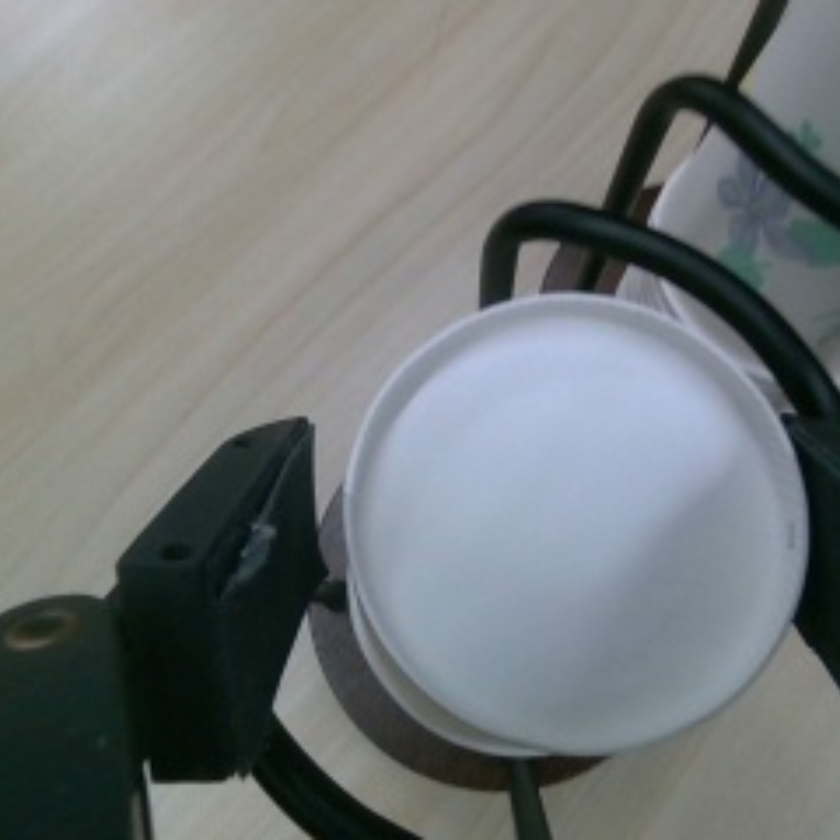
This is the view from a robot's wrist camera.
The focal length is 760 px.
Input: the white paper cup located at (579, 526) how wide
Output: 5.0 cm
Input: Report the depth value at the white paper cup located at (579, 526).
Output: 8.2 cm
